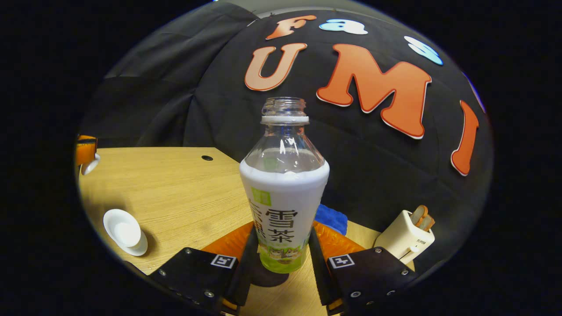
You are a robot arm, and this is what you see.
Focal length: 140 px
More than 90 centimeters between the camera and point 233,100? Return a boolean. False
